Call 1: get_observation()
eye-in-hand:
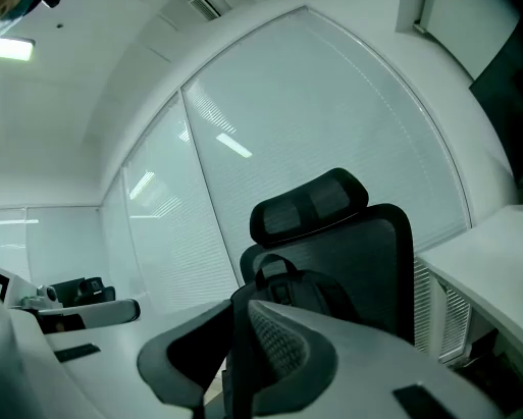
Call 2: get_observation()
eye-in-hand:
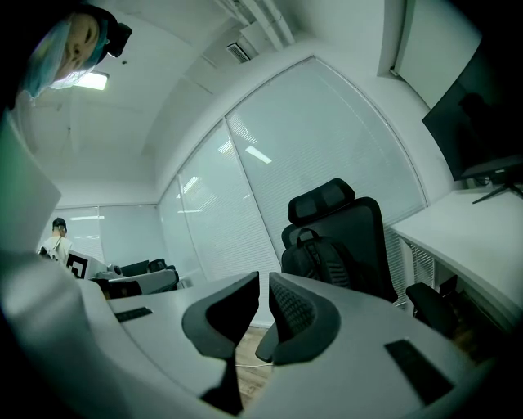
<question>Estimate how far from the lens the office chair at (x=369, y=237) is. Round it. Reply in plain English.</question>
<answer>Around 19 inches.</answer>
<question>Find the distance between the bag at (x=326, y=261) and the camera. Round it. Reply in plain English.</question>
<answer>Approximately 18 inches.</answer>
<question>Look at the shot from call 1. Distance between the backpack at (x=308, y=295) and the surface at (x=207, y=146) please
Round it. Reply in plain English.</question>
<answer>They're about 37 inches apart.</answer>
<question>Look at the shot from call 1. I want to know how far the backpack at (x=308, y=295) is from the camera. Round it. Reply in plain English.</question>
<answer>It's 12 inches away.</answer>
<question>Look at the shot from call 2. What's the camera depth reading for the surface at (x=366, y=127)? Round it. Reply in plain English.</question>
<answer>The surface at (x=366, y=127) sits about 24 inches away.</answer>
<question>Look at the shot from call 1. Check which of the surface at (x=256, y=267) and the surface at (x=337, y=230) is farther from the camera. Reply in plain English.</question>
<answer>Looks like the surface at (x=256, y=267).</answer>
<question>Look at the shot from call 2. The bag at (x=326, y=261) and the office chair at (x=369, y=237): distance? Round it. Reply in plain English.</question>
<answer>10 inches or so.</answer>
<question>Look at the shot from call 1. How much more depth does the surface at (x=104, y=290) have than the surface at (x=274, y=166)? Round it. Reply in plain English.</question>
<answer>12 inches.</answer>
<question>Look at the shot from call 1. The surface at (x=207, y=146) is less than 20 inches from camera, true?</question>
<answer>Nope.</answer>
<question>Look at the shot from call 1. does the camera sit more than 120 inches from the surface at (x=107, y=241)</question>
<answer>Nope.</answer>
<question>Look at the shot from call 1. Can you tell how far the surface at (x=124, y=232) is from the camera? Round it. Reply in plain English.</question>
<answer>That's 53 inches.</answer>
